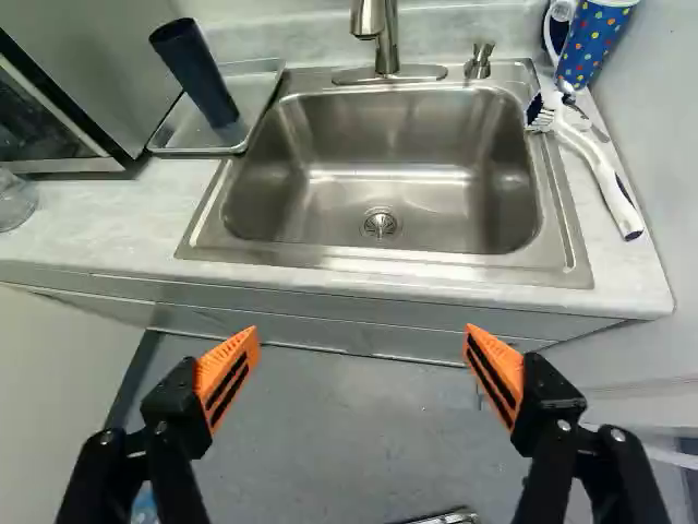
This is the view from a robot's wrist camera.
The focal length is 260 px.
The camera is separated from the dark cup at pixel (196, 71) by 0.472 metres.
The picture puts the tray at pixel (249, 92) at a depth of 0.625 metres.
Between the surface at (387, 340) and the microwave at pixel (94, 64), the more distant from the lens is the surface at (387, 340).
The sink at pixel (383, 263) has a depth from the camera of 0.387 metres.
